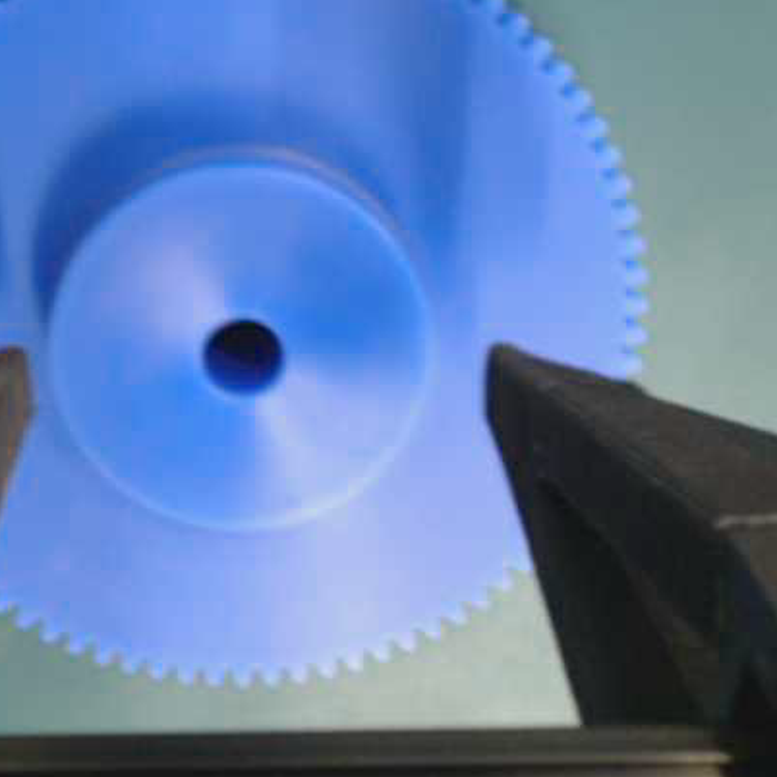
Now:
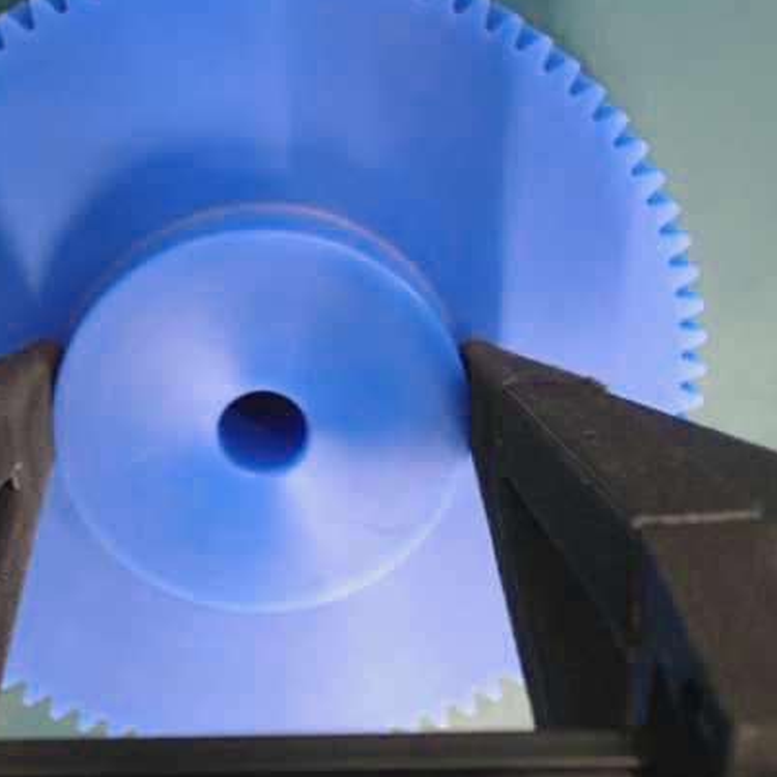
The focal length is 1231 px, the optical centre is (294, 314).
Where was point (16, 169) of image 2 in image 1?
[10, 110]
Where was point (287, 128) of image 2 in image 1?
[255, 72]
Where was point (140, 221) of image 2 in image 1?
[122, 158]
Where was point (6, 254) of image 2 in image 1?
[1, 189]
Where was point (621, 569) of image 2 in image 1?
on the gripper
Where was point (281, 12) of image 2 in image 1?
out of view
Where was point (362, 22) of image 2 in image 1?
out of view
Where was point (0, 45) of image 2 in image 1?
out of view
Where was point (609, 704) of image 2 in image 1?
on the gripper
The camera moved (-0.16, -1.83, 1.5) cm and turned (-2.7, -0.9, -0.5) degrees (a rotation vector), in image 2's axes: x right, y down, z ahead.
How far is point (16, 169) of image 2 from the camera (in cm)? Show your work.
In image 1: (10, 110)
Lens distortion: small
Corrected for the turn = (10, 110) rotated by (2.7, 0.9, 0.5) degrees = (30, 48)
Parallax in y = 48 − 169 = -121 px
Pixels from centre = 48 − 314 = -266 px
Depth = (focal length × move down − pixels from centre × move ahead) ÷ parallax = (1231 × (-1.83) − (-266) × 1.5) ÷ (-121) = (-2252.73 − (-399)) ÷ (-121) = -1853.73 ÷ (-121) = 15.3 cm
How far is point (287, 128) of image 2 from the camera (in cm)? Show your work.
In image 1: (255, 72)
Lens distortion: small
Corrected for the turn = (255, 72) rotated by (2.7, 0.9, 0.5) degrees = (276, 11)
Parallax in y = 11 − 128 = -117 px
Pixels from centre = 11 − 314 = -303 px
Depth = (focal length × move down − pixels from centre × move ahead) ÷ parallax = (1231 × (-1.83) − (-303) × 1.5) ÷ (-117) = (-2252.73 − (-454.5)) ÷ (-117) = -1798.23 ÷ (-117) = 15.4 cm
